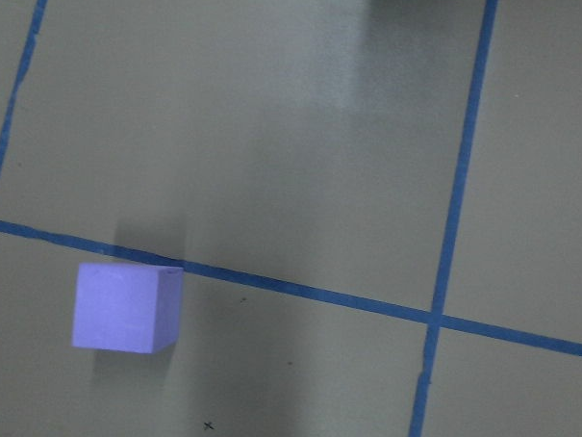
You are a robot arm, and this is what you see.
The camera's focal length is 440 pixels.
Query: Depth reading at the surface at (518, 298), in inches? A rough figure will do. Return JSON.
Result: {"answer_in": 14}
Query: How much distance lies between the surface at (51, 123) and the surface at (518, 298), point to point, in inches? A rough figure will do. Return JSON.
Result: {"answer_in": 17}
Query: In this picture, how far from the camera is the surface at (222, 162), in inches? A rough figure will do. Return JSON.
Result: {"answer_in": 15}
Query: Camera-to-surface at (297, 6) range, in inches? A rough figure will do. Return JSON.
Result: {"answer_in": 16}
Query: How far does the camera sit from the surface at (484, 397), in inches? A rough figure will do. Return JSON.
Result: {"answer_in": 14}
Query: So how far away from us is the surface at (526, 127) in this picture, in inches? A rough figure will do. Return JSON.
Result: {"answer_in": 15}
